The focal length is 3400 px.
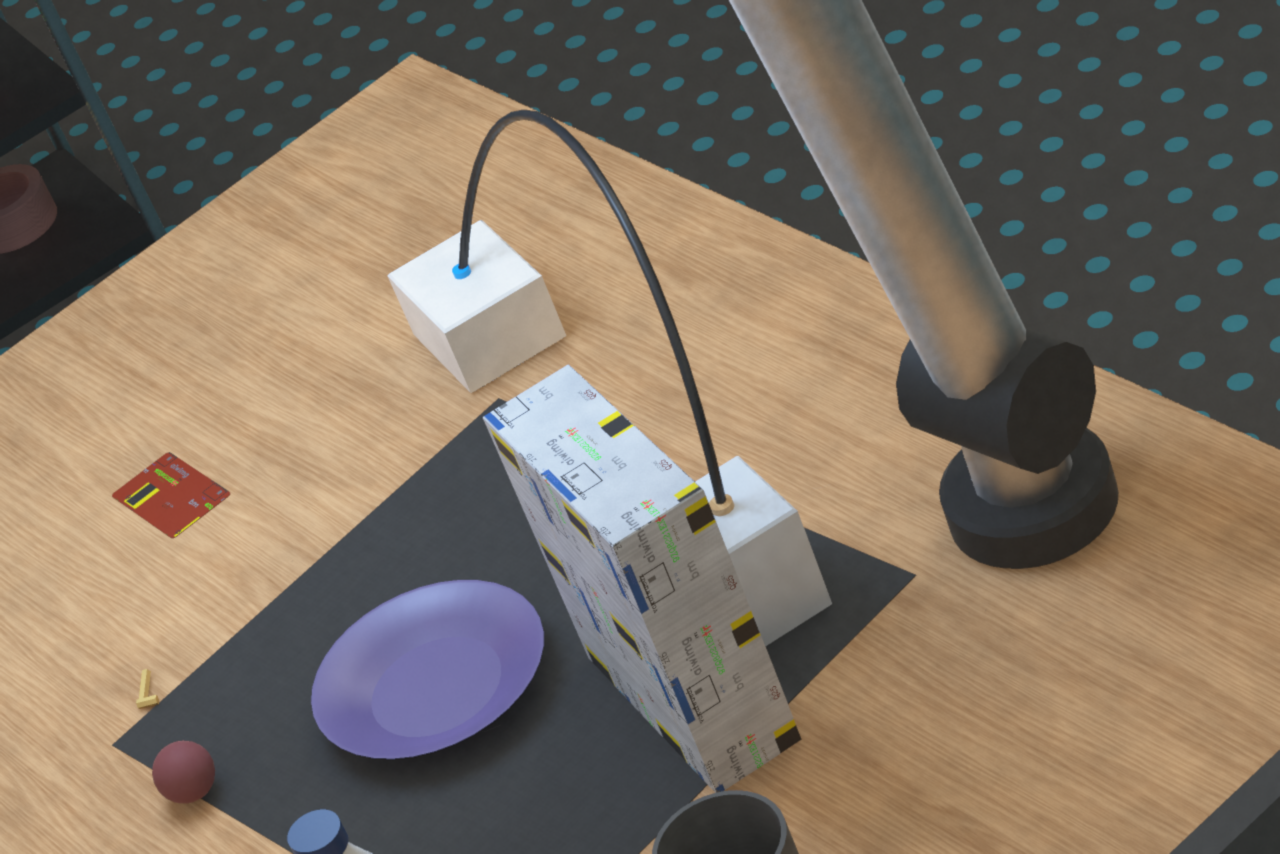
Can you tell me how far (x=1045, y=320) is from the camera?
3265 mm

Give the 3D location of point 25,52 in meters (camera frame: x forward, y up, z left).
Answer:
(3.817, 0.420, 0.689)

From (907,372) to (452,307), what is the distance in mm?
436

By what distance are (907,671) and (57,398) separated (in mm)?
796

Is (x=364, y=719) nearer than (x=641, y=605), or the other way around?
(x=641, y=605)

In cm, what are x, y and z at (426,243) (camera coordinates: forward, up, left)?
(256.7, 13.8, 16.1)

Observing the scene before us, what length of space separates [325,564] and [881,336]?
40.9cm

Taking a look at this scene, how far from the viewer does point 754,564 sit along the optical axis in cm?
208.2

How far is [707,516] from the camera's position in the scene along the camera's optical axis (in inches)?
76.03

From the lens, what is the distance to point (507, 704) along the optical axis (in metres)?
2.119

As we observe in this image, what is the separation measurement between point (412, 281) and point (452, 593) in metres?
0.299

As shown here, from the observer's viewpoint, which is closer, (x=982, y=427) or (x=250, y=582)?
(x=982, y=427)

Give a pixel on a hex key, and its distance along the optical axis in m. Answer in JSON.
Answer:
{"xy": [144, 691], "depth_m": 2.261}

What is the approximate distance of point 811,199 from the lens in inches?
138.86

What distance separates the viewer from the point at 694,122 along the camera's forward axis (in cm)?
369.9

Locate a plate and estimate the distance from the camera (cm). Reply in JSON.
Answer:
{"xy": [427, 669], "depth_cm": 219.4}

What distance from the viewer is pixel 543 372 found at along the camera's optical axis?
240.2 centimetres

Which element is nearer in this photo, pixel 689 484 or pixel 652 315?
pixel 689 484

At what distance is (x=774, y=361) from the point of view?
233.3cm
